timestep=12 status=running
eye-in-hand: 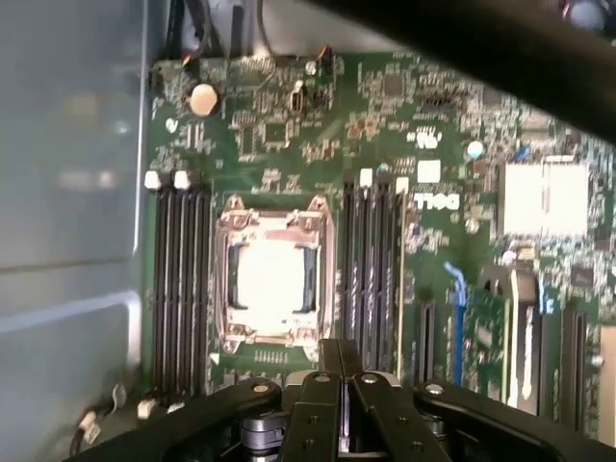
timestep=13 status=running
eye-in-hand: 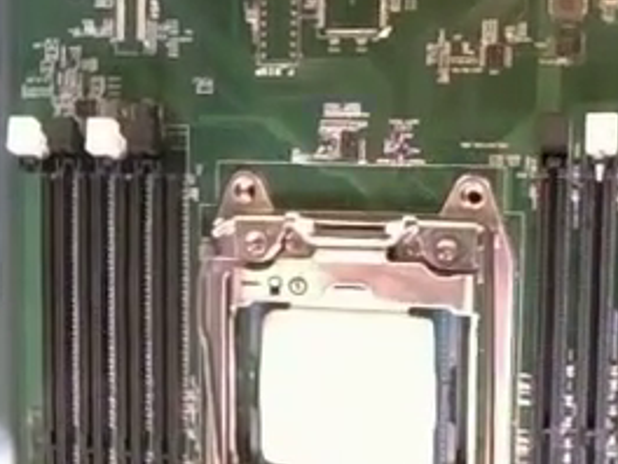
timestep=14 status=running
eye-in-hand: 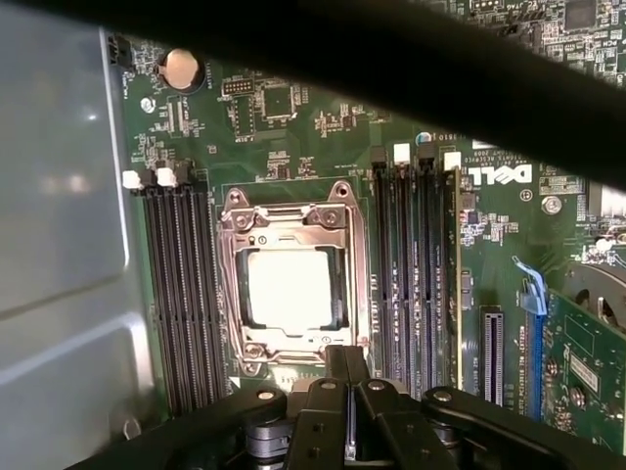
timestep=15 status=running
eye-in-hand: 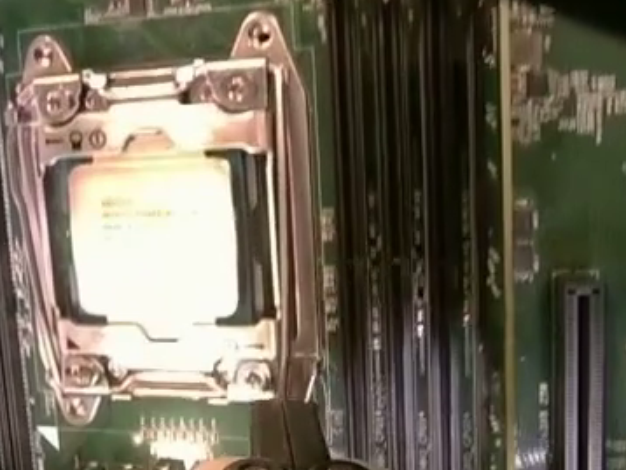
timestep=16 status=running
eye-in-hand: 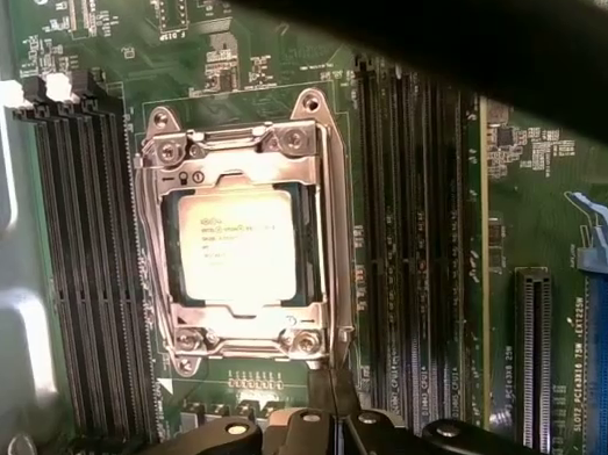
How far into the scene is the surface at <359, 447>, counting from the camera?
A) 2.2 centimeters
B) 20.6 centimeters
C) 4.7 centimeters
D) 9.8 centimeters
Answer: D
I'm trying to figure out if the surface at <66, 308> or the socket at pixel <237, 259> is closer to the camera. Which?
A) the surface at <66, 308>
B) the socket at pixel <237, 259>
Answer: B
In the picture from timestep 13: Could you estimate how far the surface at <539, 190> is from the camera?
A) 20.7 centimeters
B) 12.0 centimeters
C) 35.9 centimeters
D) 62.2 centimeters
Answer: A
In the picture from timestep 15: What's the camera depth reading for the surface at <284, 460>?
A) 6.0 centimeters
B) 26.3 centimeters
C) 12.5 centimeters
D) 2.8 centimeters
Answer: C
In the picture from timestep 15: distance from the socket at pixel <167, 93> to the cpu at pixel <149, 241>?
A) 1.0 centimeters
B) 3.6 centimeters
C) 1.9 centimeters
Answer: B
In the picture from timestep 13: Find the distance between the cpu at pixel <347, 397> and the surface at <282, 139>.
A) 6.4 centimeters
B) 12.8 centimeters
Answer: A
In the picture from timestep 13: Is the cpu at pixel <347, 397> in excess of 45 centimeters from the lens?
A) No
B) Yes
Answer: A
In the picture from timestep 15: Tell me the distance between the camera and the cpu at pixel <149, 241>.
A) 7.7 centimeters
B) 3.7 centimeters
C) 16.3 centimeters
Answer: C
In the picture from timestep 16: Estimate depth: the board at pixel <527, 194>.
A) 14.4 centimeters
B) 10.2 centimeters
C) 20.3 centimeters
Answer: A
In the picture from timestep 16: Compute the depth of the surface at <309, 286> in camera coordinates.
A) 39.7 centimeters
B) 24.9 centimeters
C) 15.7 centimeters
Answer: C
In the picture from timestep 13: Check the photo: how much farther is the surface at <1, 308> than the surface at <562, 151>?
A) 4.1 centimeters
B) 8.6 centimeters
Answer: A
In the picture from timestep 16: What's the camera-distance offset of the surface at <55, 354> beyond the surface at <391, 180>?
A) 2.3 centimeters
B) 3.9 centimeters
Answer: B
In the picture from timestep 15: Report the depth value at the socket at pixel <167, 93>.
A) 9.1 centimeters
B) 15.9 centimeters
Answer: B
